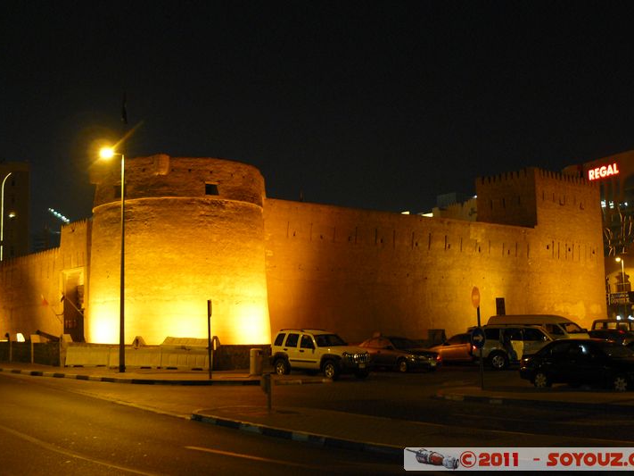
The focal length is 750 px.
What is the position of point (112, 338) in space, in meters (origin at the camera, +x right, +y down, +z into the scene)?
(-8.38, 4.14, 31.00)

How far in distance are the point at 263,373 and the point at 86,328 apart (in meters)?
22.2

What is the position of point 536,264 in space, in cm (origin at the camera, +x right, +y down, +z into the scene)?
(1420, 173, 4879)

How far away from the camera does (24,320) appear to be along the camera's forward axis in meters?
46.6

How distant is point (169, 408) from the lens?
15278 millimetres

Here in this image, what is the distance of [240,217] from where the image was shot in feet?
105

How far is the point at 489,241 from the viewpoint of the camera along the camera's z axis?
4577 centimetres

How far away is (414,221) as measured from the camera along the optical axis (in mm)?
41447

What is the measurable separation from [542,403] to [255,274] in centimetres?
1835

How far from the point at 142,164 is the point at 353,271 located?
481 inches

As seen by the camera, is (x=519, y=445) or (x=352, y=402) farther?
(x=352, y=402)

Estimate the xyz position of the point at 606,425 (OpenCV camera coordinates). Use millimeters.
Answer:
(4789, 3095, 12449)

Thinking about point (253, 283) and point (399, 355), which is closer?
point (399, 355)

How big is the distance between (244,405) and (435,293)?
91.8 ft

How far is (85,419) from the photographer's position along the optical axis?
13.2m

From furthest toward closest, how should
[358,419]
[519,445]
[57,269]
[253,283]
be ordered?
[57,269] > [253,283] > [358,419] > [519,445]

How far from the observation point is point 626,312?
77930mm

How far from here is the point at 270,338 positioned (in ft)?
109

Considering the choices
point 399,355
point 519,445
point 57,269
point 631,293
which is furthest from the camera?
point 57,269

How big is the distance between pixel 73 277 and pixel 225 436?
1216 inches

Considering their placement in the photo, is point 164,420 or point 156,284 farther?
point 156,284

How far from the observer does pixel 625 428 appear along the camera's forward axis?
12112mm

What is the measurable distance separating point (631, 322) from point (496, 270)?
843 centimetres
